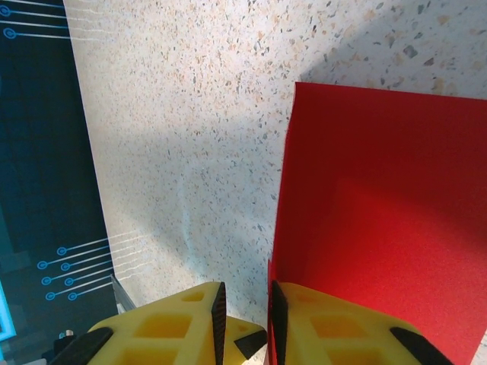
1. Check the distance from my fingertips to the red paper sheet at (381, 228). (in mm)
roughly 61mm
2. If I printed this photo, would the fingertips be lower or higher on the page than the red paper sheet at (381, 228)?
lower
